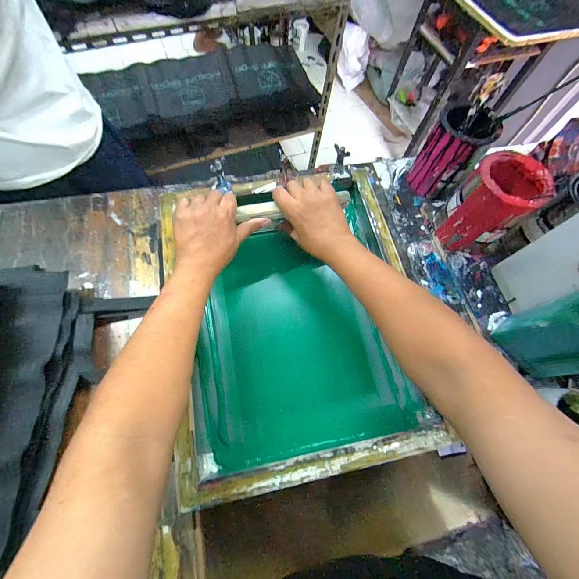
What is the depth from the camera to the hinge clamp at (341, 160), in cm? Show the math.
Opposite edges: (336, 143), (336, 178)
Real size across the line of sight ≈ 6.8 cm
Size in the image = 178 − 143 = 35 px
Focal length ≈ 290 px
Depth = focal length × real size ÷ size in the image = 290 × 6.8 ÷ 35 = 56.3 cm
